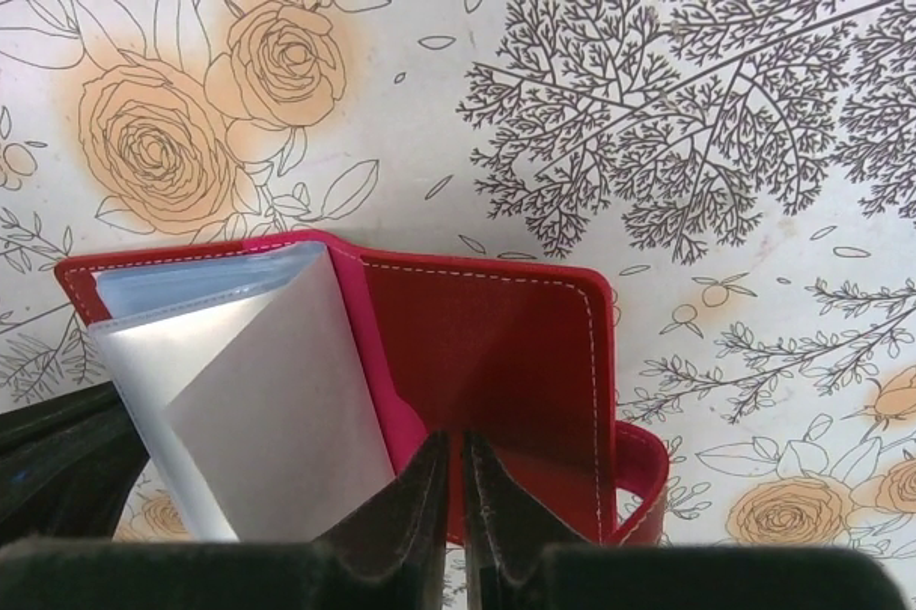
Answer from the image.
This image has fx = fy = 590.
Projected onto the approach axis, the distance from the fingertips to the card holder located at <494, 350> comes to 0.009 m.
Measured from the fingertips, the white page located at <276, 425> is 0.043 m away.
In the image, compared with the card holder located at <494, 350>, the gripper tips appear lower.
